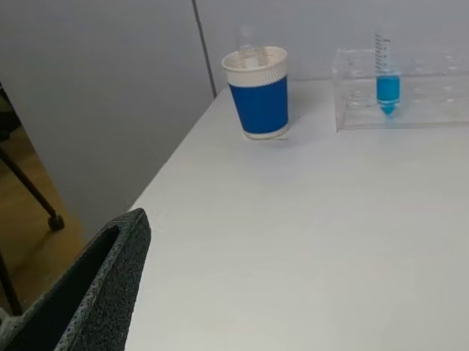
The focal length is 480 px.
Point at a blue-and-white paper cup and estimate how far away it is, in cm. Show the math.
Pixel: (257, 83)
Opposite edges: (232, 93), (286, 92)
Apparent size = √((286 − 232)² + (93 − 92)²) = 54 px
Actual size ≈ 6.5 cm
Depth = focal length × actual size ÷ apparent size = 480 × 6.5 ÷ 54 = 57.8 cm
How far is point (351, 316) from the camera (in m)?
0.351
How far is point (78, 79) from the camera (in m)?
0.836
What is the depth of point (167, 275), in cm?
41.0
